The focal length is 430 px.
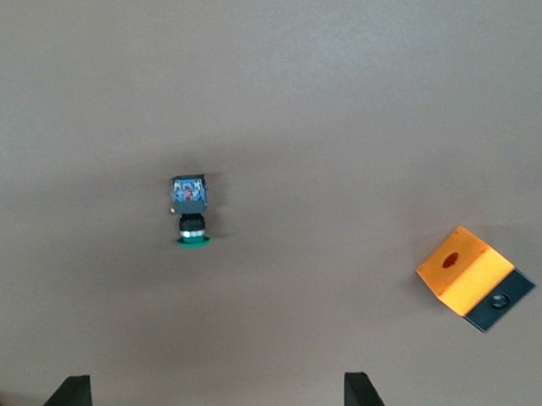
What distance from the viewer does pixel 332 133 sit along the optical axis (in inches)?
18.46

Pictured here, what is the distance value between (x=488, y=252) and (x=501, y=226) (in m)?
0.086

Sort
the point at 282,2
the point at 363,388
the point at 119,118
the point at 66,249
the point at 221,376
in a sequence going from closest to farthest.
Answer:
the point at 363,388, the point at 282,2, the point at 119,118, the point at 66,249, the point at 221,376

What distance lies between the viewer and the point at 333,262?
50.5 centimetres

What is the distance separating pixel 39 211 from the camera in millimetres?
492

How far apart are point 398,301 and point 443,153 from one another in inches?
7.04

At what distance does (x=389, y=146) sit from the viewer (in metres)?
0.472

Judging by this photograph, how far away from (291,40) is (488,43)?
19.6 cm

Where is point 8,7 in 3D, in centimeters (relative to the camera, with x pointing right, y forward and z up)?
(-27.2, 43.8, 20.3)

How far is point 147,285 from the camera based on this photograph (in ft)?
1.688

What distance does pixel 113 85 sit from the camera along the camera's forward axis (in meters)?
0.457

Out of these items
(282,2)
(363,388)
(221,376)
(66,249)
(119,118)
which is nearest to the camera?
(363,388)

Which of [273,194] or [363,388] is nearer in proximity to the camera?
[363,388]

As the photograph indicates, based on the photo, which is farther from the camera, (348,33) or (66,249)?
(66,249)

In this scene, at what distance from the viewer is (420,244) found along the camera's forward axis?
49.9cm

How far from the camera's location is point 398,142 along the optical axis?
0.471 m

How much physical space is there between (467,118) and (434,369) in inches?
12.14

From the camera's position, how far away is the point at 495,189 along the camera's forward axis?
19.00 inches

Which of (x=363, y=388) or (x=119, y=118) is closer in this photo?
(x=363, y=388)

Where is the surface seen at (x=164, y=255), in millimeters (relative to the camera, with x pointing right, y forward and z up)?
(-127, 505, -63)

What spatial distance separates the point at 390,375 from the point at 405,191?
0.785 feet

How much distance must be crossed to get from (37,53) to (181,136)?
6.90 inches

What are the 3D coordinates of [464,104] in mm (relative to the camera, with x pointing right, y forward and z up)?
(201, 461, 101)
